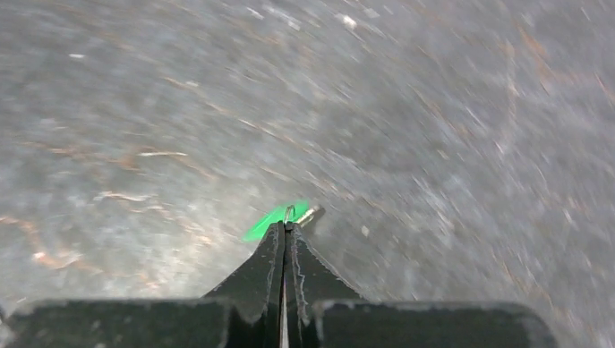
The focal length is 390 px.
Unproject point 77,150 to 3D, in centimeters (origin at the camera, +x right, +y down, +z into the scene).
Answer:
(-17.6, -1.8, 28.6)

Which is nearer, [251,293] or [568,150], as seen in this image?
[251,293]

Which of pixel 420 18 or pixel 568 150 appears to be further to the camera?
pixel 420 18

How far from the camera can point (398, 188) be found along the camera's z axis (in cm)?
26.4

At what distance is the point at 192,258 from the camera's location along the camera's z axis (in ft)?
0.854

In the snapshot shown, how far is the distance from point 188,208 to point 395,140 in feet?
0.502

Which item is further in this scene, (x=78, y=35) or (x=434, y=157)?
(x=78, y=35)

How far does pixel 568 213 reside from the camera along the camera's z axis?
0.832 feet

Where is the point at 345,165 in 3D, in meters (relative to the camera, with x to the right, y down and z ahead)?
(0.026, -0.006, 0.271)

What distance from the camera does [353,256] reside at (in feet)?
0.835

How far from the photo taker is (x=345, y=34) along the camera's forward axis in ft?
0.975

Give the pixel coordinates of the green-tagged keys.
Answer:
(272, 219)

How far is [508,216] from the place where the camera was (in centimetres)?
25.5

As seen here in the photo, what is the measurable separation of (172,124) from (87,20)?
127mm

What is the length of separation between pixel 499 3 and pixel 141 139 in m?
0.284

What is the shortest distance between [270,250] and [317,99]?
191 mm

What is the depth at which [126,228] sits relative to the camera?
26.8cm

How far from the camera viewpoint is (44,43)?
12.35 inches
